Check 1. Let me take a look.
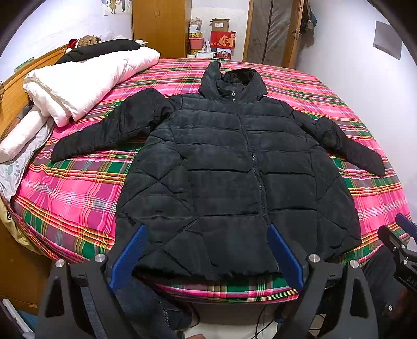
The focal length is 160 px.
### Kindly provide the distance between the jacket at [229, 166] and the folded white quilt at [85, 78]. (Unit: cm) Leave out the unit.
73.8

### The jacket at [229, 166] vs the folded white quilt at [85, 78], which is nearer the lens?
jacket

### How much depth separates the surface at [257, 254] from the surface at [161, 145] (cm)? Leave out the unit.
11.0

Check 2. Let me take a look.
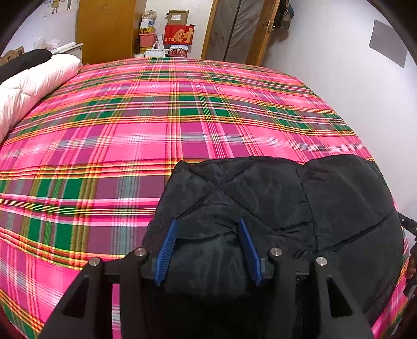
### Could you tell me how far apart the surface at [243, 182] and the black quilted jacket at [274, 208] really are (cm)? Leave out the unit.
3.5

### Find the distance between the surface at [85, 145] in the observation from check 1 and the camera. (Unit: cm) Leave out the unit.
35.5

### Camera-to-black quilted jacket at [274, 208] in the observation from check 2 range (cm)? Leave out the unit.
12.6

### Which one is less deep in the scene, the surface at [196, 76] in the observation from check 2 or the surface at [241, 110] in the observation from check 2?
surface at [241, 110] in the observation from check 2

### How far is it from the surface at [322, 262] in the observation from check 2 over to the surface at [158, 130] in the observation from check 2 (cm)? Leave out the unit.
30.0

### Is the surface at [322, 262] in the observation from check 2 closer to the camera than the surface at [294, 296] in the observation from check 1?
Yes.

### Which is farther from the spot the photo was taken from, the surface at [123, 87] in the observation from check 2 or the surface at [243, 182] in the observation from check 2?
surface at [123, 87] in the observation from check 2

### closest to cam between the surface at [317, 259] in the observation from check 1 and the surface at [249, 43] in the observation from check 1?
surface at [317, 259] in the observation from check 1

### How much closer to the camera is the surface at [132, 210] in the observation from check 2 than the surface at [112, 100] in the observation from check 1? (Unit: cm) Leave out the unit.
37.9

